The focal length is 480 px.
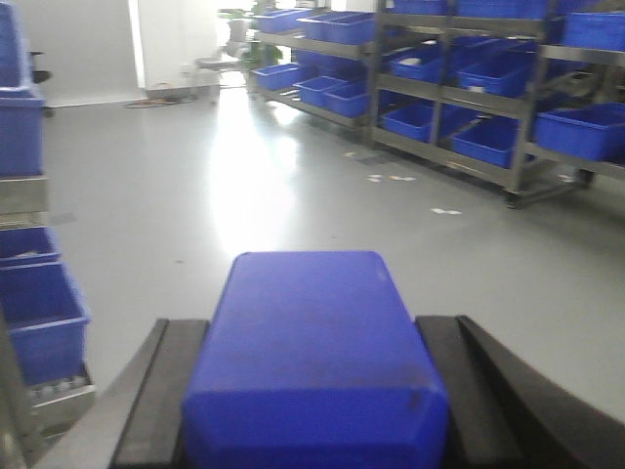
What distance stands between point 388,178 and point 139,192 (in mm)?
1562

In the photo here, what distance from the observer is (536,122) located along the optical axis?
233.5cm

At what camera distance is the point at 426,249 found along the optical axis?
2393mm

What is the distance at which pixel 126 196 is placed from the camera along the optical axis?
2.933 metres

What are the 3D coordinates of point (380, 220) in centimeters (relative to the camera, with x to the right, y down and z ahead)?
(37.1, 1.1, 267.1)

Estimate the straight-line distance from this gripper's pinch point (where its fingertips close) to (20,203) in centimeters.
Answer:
86.5

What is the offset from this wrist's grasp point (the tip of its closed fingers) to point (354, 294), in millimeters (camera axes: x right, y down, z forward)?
(10, -11, 1)

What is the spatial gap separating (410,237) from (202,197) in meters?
1.302

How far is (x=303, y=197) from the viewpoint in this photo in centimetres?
298.9

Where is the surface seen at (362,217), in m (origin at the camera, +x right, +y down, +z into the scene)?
(0.281, -0.005, 2.739)

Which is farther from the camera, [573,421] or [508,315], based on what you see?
[508,315]

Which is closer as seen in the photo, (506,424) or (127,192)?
(506,424)

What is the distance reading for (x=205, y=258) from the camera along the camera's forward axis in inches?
92.84

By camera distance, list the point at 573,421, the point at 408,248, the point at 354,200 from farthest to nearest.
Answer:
the point at 354,200 → the point at 408,248 → the point at 573,421

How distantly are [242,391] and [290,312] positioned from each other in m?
0.030

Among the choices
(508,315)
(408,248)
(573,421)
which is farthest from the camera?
(408,248)

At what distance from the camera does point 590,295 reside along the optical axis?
203.1 centimetres

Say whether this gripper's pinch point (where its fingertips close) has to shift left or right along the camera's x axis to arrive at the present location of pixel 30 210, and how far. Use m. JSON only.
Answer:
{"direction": "left", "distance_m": 0.515}

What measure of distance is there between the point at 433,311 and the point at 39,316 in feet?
4.610

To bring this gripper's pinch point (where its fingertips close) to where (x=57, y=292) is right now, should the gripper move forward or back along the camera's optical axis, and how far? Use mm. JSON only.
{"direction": "forward", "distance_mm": 1271}

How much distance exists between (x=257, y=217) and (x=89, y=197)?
104.9cm

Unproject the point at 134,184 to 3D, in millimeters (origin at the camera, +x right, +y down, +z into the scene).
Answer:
(-1142, -218, 3111)

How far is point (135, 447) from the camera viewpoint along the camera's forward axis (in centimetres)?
8.5

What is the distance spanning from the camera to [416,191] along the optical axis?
301.4 cm

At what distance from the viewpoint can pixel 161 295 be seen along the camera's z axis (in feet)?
6.781

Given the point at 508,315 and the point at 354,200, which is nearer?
the point at 508,315

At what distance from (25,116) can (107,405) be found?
90.2 cm
